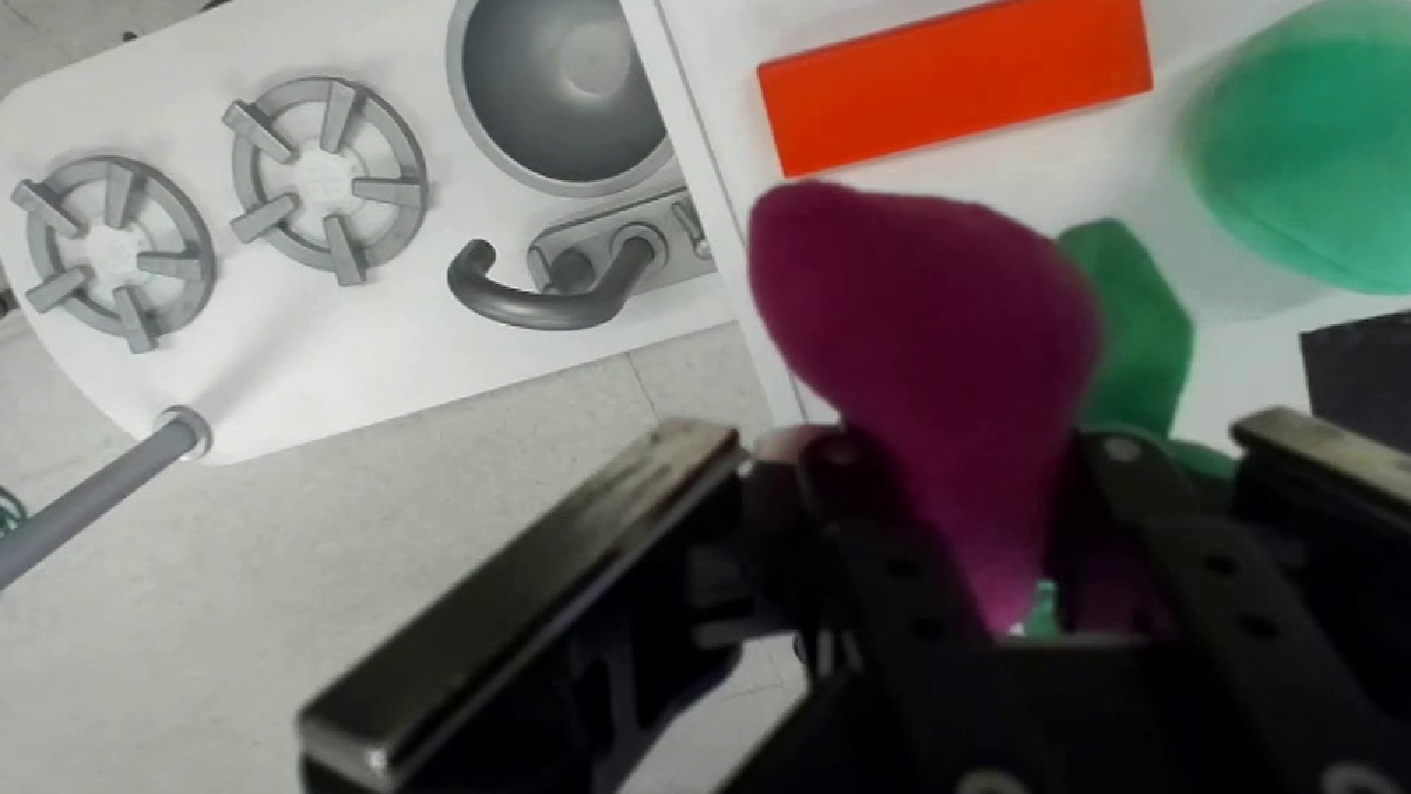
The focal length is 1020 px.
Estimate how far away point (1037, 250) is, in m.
0.154
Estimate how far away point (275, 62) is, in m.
0.661
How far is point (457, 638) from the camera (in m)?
0.093
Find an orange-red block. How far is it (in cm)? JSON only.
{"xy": [956, 73], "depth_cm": 24.8}
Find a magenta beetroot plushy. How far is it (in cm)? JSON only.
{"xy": [921, 308], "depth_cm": 15.1}
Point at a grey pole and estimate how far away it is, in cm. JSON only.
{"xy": [42, 545], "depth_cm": 61.8}
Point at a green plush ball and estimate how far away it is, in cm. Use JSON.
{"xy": [1375, 146], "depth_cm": 20.3}
